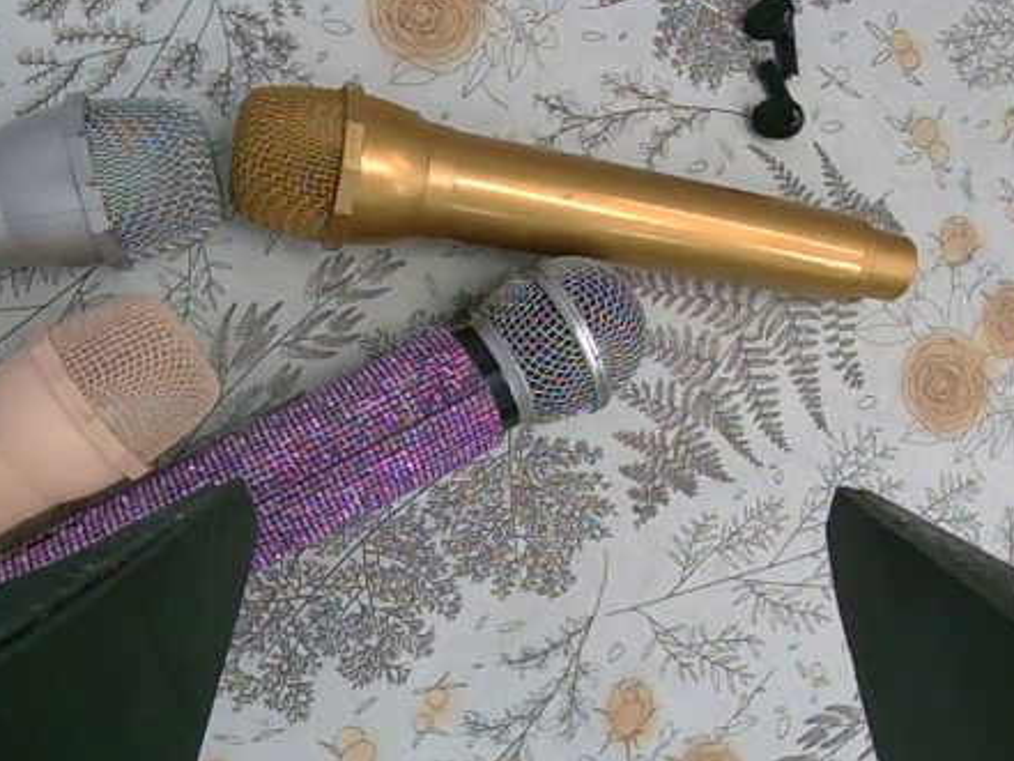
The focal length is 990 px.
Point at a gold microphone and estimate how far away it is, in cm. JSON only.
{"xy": [352, 171], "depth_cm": 27.8}
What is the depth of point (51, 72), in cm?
30.2
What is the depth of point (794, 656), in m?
0.359
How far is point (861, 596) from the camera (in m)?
0.134
